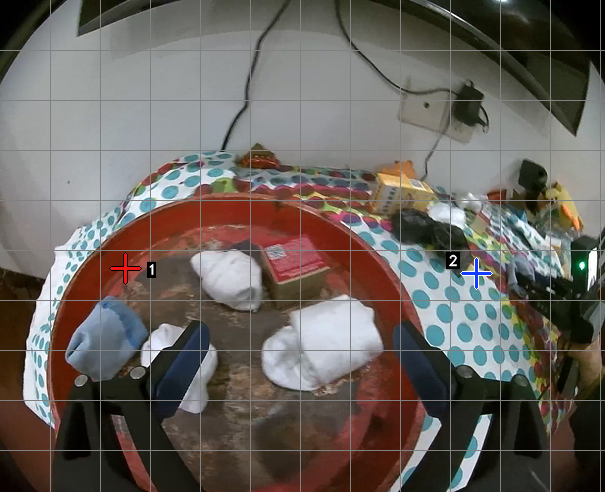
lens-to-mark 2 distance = 26 centimeters
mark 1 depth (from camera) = 21 centimeters
